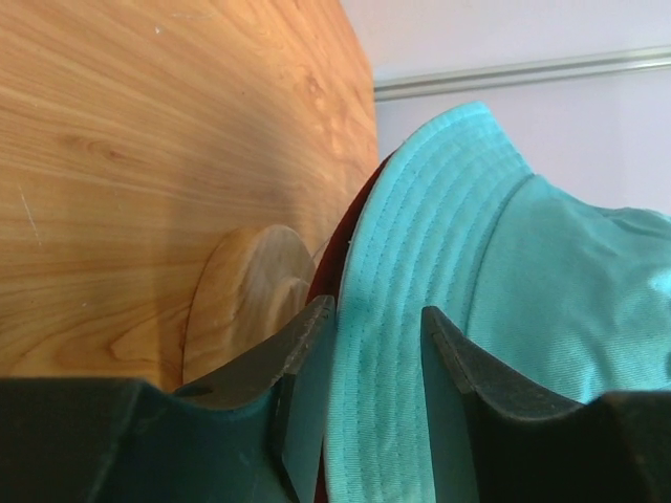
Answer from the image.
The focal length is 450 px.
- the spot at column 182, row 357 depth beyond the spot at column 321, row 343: 0.084 metres
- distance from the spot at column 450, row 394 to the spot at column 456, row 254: 0.095 metres
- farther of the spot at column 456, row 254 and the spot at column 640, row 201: the spot at column 640, row 201
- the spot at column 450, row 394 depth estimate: 0.082 metres
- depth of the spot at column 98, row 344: 0.155 metres
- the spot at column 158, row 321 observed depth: 0.186 metres
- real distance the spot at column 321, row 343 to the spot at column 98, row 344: 0.084 metres
